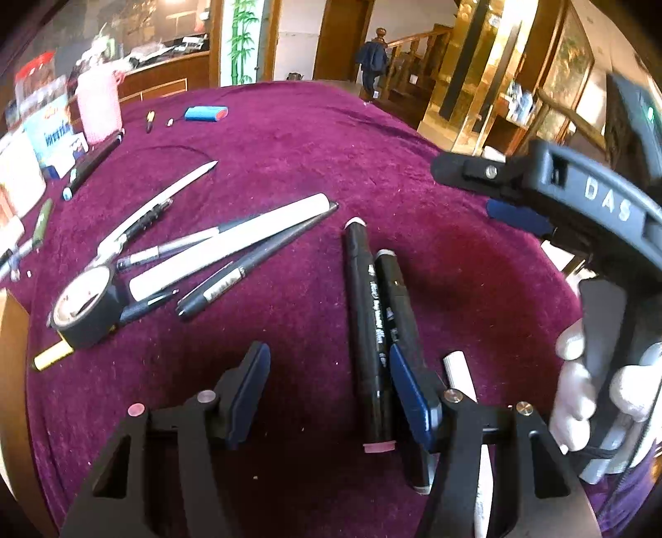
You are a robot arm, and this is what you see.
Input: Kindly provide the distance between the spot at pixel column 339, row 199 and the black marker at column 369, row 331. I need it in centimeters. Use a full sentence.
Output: The real-world distance between the spot at pixel column 339, row 199 and the black marker at column 369, row 331 is approximately 13.1 centimeters.
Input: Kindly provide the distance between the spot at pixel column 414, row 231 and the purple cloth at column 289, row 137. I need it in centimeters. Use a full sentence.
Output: The real-world distance between the spot at pixel column 414, row 231 and the purple cloth at column 289, row 137 is approximately 20.1 centimeters.
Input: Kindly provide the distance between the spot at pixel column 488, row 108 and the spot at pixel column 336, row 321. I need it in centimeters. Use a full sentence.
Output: The real-world distance between the spot at pixel column 488, row 108 and the spot at pixel column 336, row 321 is approximately 220.5 centimeters.
